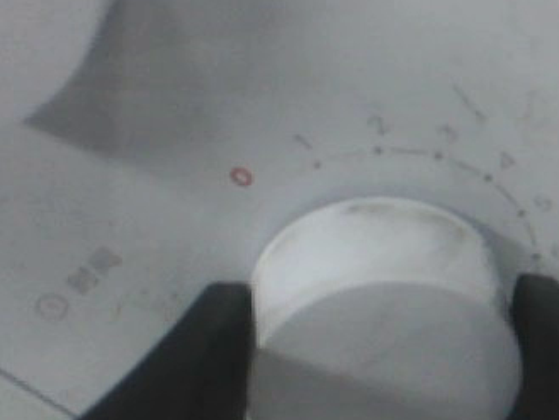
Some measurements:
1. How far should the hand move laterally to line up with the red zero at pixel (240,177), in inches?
0.6 to the left
